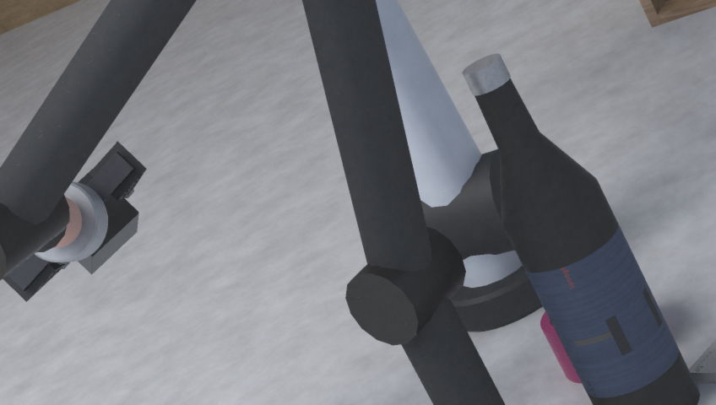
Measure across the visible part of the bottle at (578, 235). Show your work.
Real span ≈ 7.4 cm
Edge pixels: (522, 263), (615, 218)
Span in pixels = √((615 − 522)² + (263 − 218)²) = 103 px
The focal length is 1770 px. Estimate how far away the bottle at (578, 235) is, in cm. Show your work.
Depth = focal length × real span ÷ span in pixels = 1770 × 7.4 ÷ 103 = 127.2 cm
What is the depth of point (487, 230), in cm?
158.4
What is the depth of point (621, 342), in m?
1.275
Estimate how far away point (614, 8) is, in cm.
240.6
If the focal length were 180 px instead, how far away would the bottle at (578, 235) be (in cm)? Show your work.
Depth = focal length × real span ÷ span in pixels = 180 × 7.4 ÷ 103 = 12.9 cm
